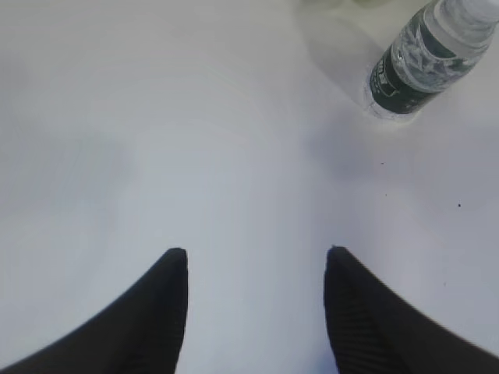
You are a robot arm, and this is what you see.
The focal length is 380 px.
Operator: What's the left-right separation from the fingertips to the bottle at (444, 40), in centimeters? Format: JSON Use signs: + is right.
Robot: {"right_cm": 13.1}
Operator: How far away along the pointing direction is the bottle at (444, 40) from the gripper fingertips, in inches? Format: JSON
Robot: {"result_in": 7.1}
